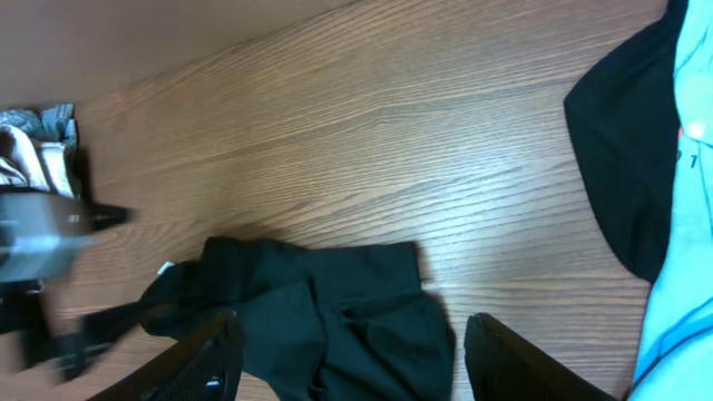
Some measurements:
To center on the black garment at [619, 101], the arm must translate right.
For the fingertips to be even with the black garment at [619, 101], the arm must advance 29.4 cm.
